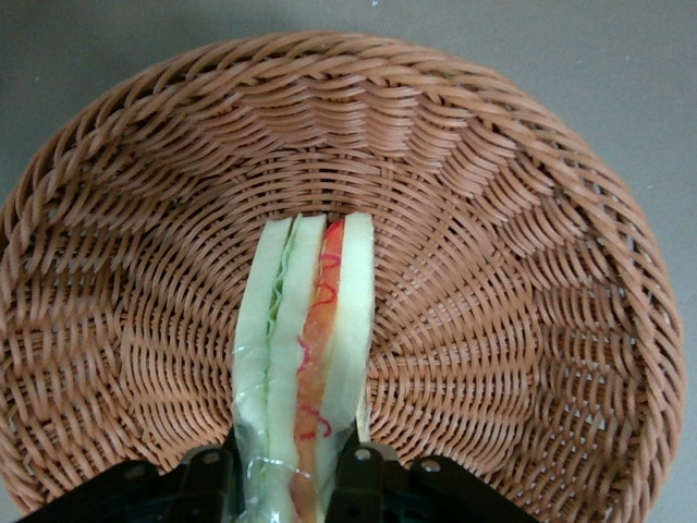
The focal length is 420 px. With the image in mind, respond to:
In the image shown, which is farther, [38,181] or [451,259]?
[451,259]

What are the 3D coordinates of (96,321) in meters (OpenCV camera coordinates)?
(-0.127, 0.027, 0.209)

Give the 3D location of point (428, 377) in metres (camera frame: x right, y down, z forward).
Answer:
(0.039, 0.056, 0.214)

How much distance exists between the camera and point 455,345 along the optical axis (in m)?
0.209

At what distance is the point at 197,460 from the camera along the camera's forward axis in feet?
0.363

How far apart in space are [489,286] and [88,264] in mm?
187

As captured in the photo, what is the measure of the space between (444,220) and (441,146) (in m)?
0.037

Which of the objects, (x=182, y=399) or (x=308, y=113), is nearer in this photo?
(x=308, y=113)

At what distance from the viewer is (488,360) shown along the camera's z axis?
0.209 metres

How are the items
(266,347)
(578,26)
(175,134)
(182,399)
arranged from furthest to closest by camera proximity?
(182,399) → (578,26) → (175,134) → (266,347)

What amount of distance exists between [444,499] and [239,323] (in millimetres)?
89

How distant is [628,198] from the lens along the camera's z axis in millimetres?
150

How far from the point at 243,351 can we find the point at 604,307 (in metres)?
0.143

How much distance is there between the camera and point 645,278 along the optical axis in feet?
0.511

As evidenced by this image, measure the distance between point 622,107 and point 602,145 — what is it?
0.061 feet

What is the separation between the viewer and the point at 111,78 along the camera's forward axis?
20.4cm

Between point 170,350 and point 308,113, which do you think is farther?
point 170,350

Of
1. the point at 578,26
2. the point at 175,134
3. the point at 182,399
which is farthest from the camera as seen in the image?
the point at 182,399

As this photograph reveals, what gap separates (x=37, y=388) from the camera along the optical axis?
0.638ft

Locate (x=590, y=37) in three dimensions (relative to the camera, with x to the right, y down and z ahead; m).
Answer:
(0.109, -0.105, 0.191)

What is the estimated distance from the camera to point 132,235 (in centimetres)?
20.3

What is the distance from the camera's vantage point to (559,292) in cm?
18.9

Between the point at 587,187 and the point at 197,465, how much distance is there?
154mm
